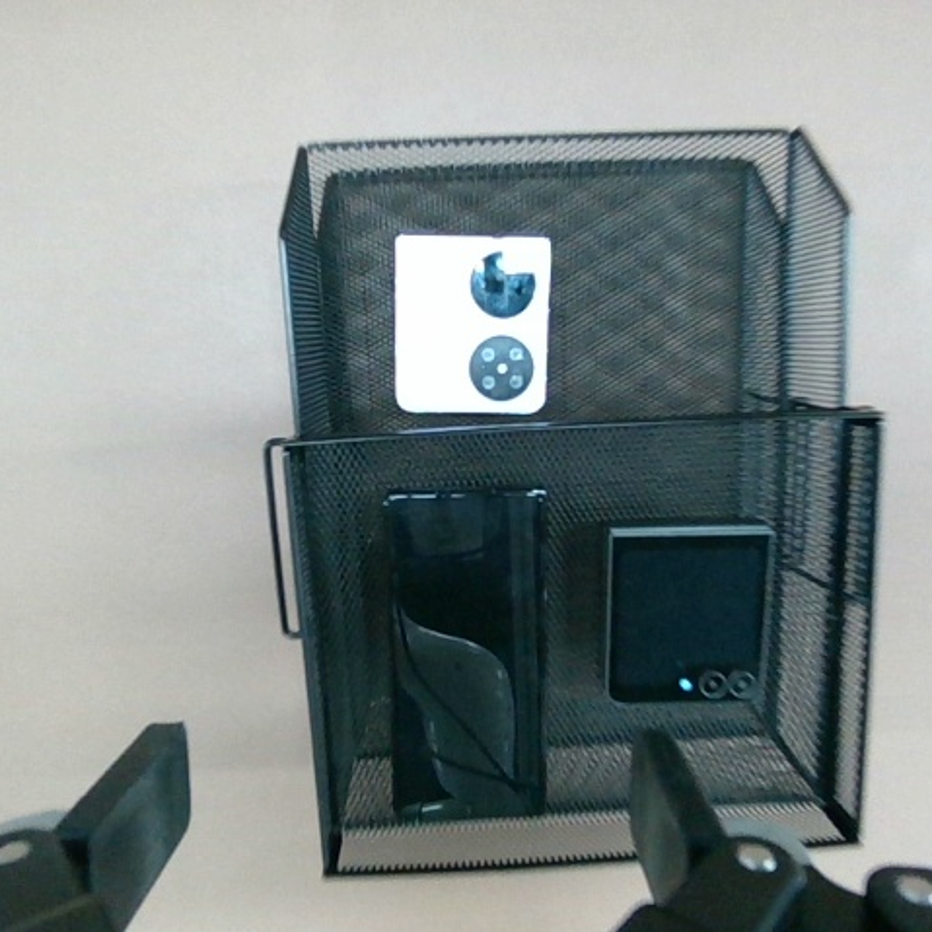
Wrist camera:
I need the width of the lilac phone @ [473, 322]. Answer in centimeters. 7.4 cm
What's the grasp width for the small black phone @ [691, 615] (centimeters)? 7.2 cm
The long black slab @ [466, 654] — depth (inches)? 13.4 in
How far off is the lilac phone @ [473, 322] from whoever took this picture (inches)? 14.3 in
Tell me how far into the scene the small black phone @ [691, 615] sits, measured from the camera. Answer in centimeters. 33.5 cm
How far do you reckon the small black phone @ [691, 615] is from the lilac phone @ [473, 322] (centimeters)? 17.0 cm
